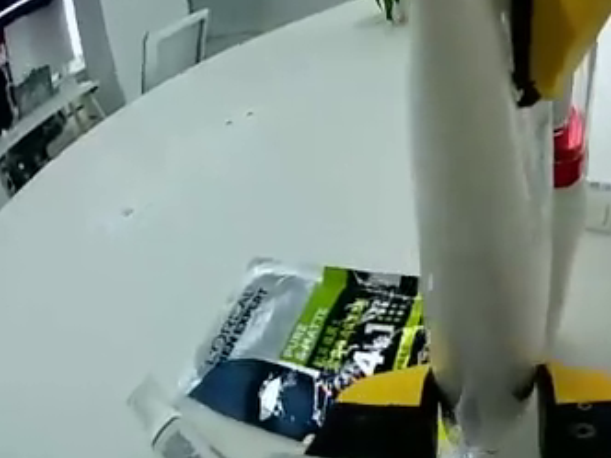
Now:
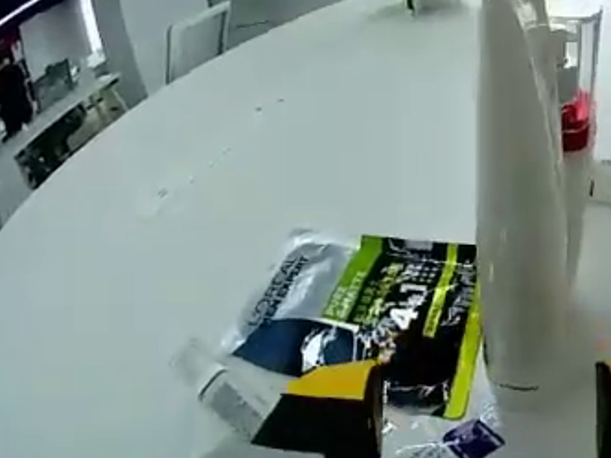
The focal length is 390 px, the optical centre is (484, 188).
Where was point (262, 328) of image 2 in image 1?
[218, 368]
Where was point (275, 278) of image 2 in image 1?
[232, 313]
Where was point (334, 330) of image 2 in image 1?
[293, 374]
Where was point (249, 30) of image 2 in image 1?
[226, 40]
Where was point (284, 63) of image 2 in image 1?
[257, 75]
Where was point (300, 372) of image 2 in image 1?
[258, 419]
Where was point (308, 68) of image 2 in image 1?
[280, 81]
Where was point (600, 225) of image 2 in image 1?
[590, 253]
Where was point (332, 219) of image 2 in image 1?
[294, 250]
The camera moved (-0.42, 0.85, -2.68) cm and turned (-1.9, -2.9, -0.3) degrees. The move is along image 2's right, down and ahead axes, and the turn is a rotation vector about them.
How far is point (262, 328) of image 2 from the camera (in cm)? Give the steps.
Match in image 1: (218, 368)
Lens distortion: too large to triangulate
Depth: about 20.7 cm
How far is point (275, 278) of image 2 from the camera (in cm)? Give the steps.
Match in image 1: (232, 313)
Lens distortion: too large to triangulate
Depth: about 24.2 cm
